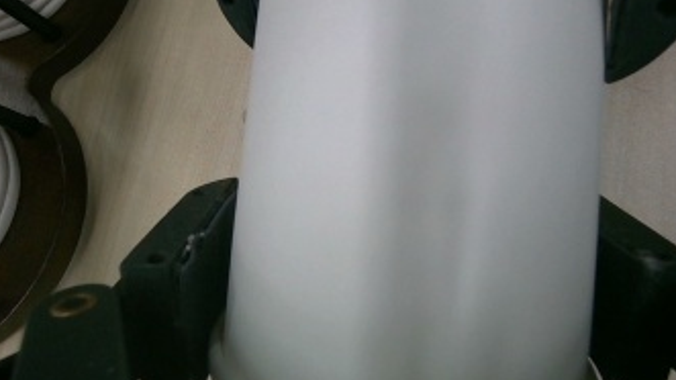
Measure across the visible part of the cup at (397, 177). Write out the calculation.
Physical span ≈ 4.9 cm
Edges: (239, 177), (599, 177)
Apparent span = 599 - 239 = 360 px
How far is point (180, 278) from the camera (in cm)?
6.3
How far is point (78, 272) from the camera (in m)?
0.16
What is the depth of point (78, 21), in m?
0.17
